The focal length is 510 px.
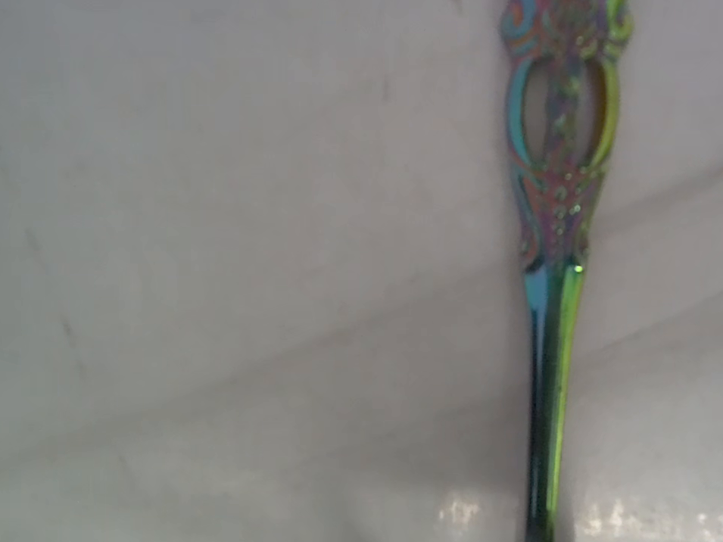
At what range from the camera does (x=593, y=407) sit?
0.253ft

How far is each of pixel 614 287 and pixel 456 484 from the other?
4.2 centimetres

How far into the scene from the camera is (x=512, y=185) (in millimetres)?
70

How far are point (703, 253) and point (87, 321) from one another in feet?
0.31

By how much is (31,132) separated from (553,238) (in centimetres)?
7.3

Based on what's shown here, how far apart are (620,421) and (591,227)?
0.03 meters

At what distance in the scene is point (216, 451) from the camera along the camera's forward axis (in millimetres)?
91

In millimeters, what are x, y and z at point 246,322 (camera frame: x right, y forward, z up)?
(-16, 83, -8)

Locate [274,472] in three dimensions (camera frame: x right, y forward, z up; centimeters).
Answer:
(-1.4, 9.0, -3.3)

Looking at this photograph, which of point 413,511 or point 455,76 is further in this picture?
point 413,511

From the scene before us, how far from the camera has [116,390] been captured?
0.09 meters

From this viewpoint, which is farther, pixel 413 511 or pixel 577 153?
pixel 413 511

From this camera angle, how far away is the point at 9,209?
84mm

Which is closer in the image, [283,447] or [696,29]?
[696,29]

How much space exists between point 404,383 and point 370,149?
0.03 meters

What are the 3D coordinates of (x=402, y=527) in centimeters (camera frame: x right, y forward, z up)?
(0.8, 9.0, -4.3)

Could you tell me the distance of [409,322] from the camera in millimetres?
78

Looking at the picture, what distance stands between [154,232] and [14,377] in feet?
0.11

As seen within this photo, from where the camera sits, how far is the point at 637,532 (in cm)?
8.2

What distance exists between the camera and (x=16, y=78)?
0.08 metres

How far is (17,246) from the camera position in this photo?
0.280 ft
